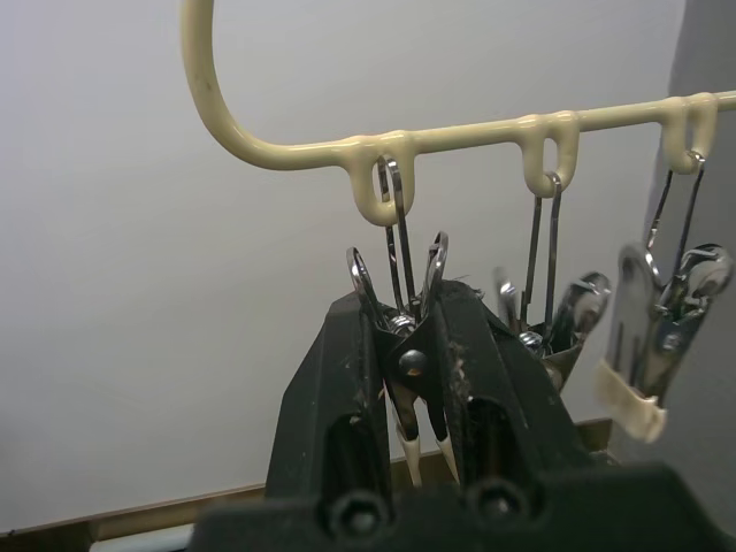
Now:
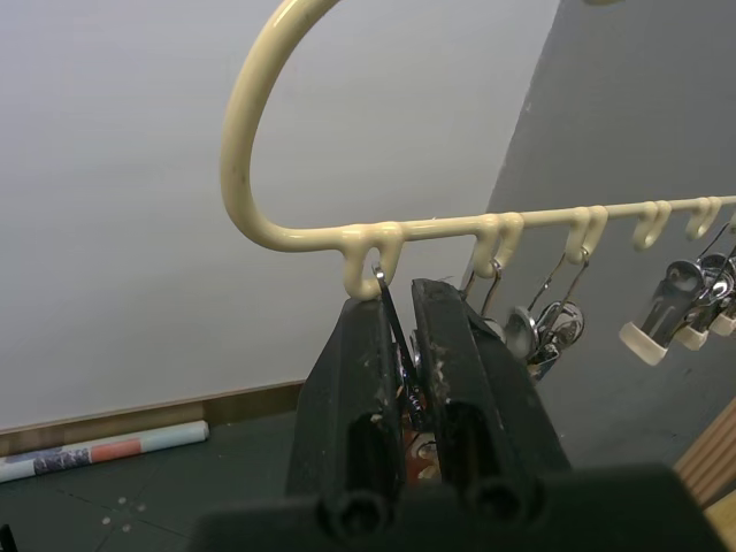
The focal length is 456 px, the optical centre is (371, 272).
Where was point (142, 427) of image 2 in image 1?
hidden
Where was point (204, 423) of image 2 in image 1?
hidden
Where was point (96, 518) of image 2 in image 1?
out of view
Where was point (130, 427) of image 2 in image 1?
hidden
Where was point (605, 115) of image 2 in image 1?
out of view
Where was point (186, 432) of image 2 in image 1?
hidden
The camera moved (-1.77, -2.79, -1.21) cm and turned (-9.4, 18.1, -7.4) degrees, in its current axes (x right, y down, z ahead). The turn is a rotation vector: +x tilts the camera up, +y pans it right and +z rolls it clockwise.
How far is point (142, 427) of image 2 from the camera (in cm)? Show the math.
In image 1: hidden, so can't triangulate
Depth ≈ 95.3 cm
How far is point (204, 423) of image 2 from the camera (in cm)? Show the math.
In image 1: hidden, so can't triangulate
Depth ≈ 99.2 cm
